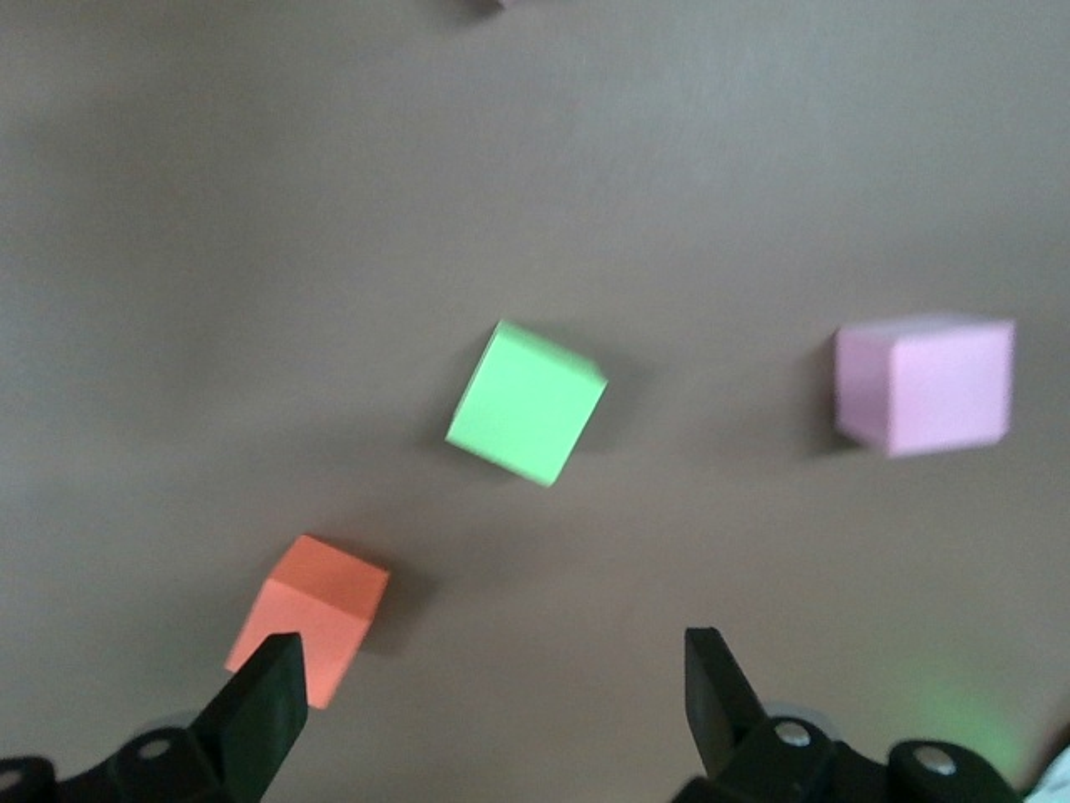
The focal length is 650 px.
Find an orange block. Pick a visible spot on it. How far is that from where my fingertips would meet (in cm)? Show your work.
Where the fingertips would meet: at (496, 639), depth ≈ 16.4 cm
Orange block: at (310, 614), depth ≈ 32.8 cm
Ahead = object depth − fingertip depth = 32.8 − 16.4 = 16.4 cm
Right of the fingertips ≈ -10.6 cm
Down from the fingertips ≈ 4.7 cm
Total distance = √(ahead² + right² + down²) = √(16.4² + (-10.6)² + 4.7²) = 20.1 cm
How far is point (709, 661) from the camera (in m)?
0.131
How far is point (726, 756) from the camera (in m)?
0.115
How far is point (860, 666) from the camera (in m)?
0.428
